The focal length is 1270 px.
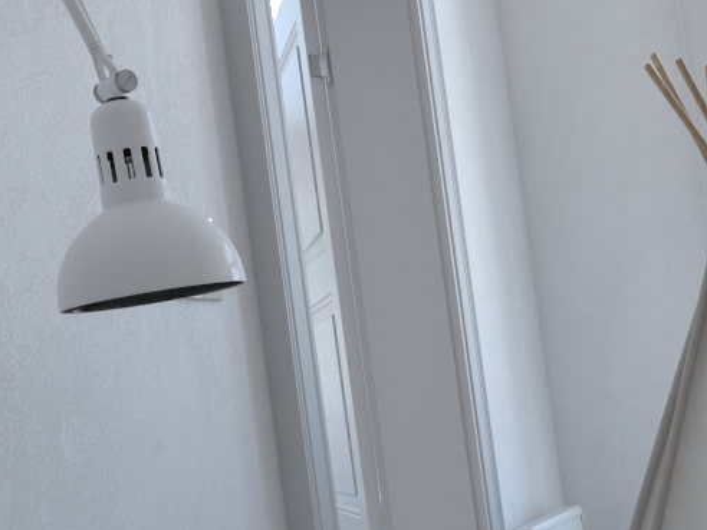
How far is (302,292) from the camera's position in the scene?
84.4 inches

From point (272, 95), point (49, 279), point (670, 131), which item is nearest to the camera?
point (49, 279)

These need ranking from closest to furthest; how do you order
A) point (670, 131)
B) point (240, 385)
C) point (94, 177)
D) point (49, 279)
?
point (49, 279) → point (94, 177) → point (240, 385) → point (670, 131)

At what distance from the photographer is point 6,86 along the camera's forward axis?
5.27 ft

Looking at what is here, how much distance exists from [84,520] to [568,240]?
88.6 inches

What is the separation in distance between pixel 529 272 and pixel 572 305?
0.15 meters

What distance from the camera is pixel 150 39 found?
6.35 ft

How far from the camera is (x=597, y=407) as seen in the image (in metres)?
3.52

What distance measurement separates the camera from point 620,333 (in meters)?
3.51

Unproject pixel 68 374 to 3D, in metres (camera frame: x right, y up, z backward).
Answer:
(-0.36, -0.14, -1.61)

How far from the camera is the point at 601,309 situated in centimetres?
354

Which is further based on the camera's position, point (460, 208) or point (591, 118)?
point (591, 118)

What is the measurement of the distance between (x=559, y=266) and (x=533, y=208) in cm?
18

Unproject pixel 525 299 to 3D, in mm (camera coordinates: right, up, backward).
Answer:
(475, -95, -3508)

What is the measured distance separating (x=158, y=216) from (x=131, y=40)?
2.08 feet

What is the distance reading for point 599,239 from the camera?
140 inches

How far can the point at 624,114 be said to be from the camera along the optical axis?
3543mm

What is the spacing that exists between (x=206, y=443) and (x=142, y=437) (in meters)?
0.16

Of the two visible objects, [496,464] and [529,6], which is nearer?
[496,464]

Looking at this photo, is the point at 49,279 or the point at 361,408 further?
the point at 361,408

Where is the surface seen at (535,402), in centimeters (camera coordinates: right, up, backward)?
(50, -38, -344)

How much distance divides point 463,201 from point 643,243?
0.64 m

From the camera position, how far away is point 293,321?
2096mm
